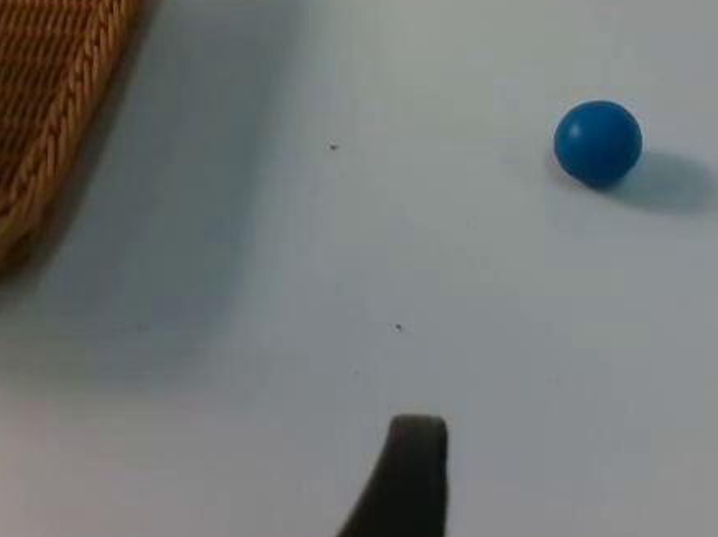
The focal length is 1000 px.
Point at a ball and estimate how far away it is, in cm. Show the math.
Position in the image: (600, 143)
Edges: (567, 174), (629, 111)
Apparent size = sqrt((629 - 567)^2 + (174 - 111)^2) = 88 px
Actual size ≈ 4.4 cm
Distance from the camera = focal length * actual size / apparent size = 1000 * 4.4 / 88 = 50.0 cm
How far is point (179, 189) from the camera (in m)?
0.510
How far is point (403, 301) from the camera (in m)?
0.466
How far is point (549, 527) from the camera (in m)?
0.396
